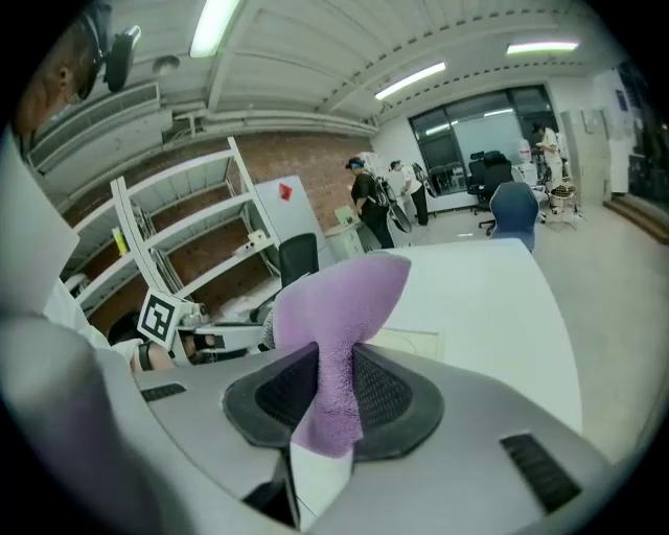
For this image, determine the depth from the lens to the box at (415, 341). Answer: 0.20 meters or so.
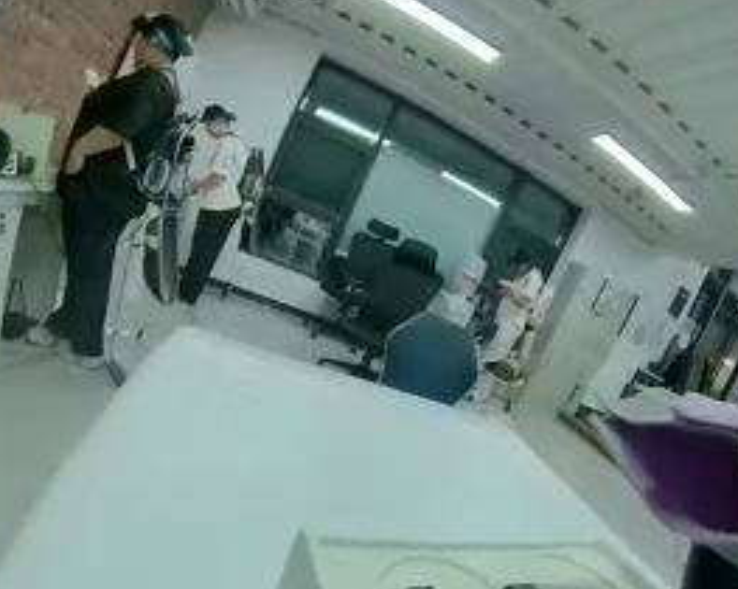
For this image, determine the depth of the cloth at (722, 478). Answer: 0.14 meters or so.
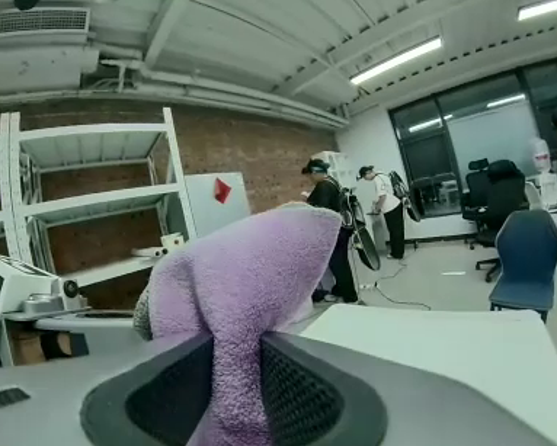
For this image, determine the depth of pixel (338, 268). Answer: 2.26 meters or so.
